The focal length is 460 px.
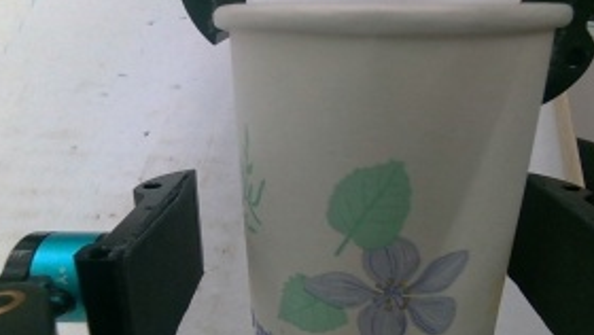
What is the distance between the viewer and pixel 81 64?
0.262 meters

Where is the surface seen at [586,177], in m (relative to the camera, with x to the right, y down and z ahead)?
(0.206, 0.007, 0.317)

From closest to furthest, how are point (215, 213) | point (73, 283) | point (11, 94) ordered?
point (73, 283) → point (215, 213) → point (11, 94)

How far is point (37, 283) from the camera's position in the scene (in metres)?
0.072

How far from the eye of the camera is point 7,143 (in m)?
0.234

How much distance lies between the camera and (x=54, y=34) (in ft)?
0.907

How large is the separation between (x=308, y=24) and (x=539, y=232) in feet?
0.208

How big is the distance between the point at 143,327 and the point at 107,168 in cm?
16.1

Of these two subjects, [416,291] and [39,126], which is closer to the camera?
[416,291]

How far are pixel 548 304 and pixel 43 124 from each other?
240 mm

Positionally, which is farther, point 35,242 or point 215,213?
point 215,213

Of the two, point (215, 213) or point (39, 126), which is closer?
point (215, 213)

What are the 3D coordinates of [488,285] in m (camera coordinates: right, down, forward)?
(0.028, 0.017, 0.066)

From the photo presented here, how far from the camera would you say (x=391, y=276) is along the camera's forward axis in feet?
0.196

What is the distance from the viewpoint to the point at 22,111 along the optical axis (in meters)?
0.245

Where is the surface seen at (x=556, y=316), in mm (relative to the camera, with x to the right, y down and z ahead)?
(48, 27, 81)

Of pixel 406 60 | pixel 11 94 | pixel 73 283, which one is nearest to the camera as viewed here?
pixel 406 60

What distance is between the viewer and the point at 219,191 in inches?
8.29

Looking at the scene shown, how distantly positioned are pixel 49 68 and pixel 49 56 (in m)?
0.010

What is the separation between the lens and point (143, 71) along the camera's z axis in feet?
0.839

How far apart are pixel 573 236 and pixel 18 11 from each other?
1.057 ft

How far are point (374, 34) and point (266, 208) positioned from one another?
27 mm

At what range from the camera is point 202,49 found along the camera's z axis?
0.859 feet
